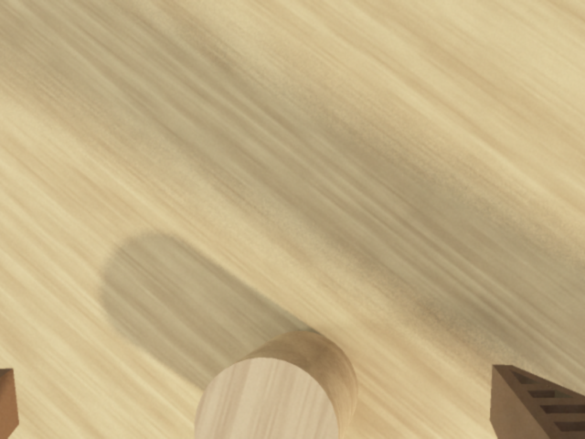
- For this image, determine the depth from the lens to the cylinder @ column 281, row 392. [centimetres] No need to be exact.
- Estimated at 20 centimetres.
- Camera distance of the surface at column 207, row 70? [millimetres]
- About 266 millimetres.
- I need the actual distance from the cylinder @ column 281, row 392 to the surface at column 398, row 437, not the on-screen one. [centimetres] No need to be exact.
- It comes to 7 centimetres.
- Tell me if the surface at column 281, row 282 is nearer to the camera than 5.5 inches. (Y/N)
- N
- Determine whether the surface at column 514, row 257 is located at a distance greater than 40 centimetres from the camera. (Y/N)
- N
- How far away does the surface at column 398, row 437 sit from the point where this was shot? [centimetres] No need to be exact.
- Close to 24 centimetres.
